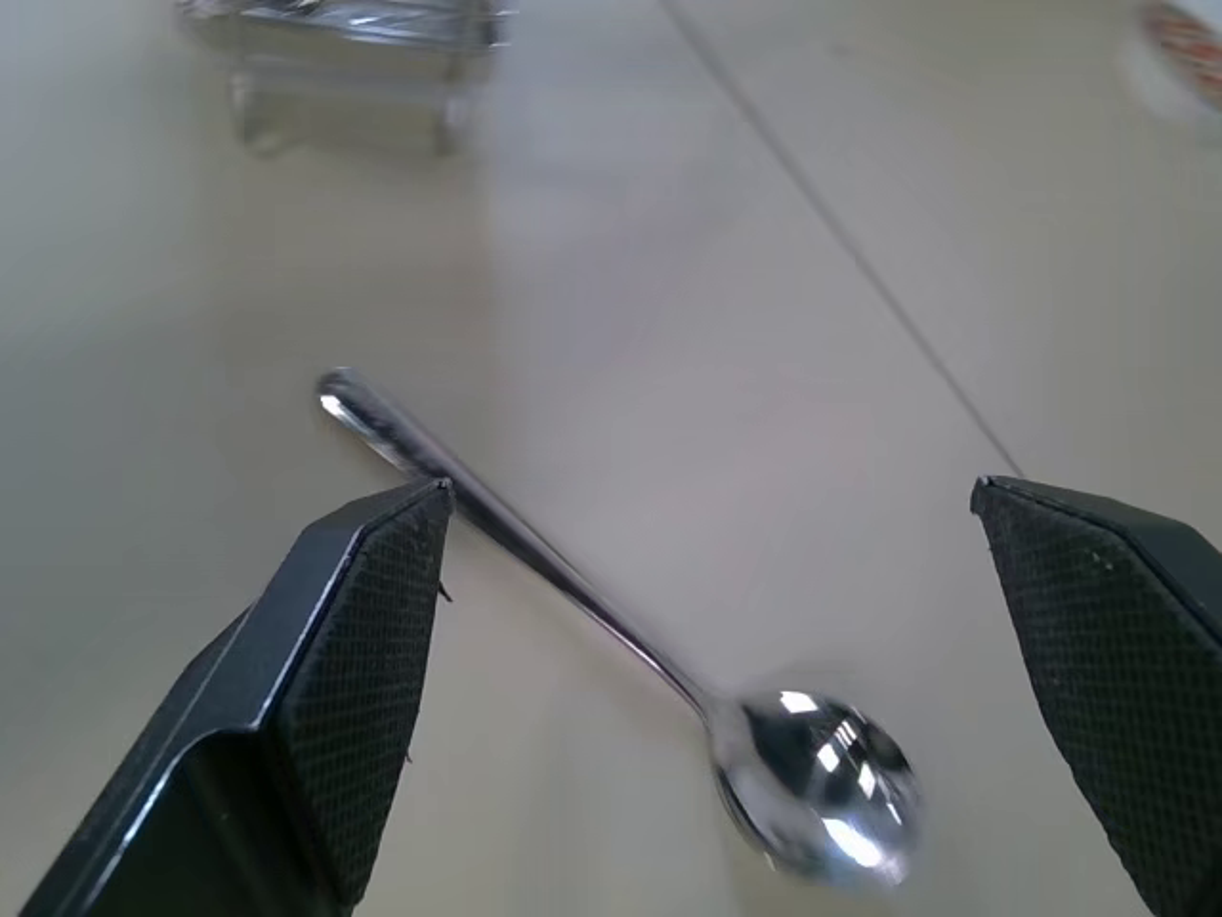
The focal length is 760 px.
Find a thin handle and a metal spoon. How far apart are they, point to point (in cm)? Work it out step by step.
Thin handle: pixel (350, 400), depth ≈ 18.5 cm
Metal spoon: pixel (774, 765), depth ≈ 17.6 cm
Offset in the image plane ≈ 13.4 cm
Depth offset = 18.5 - 17.6 = 0.9 cm
Distance = √(offset in the image plane² + depth offset²) = √(13.4² + 0.9²) = 13.4 cm
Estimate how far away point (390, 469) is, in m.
0.180
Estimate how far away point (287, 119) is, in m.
0.213
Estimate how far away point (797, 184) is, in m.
0.297
